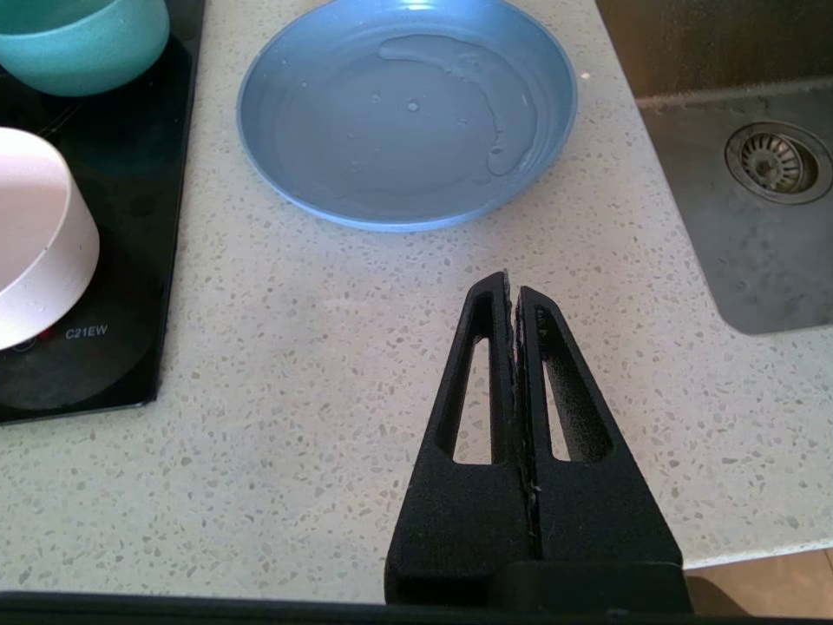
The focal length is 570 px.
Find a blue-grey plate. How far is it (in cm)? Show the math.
Position in the image: (405, 112)
Edges: (238, 115), (574, 115)
Apparent size = 574 - 238 = 336 px
Real size ~ 20.1 cm
Depth = focal length * real size / apparent size = 570 * 20.1 / 336 = 34.1 cm
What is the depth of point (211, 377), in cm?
29.4
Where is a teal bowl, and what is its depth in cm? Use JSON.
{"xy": [60, 39], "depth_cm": 33.1}
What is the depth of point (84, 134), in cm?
37.5
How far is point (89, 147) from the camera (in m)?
0.370
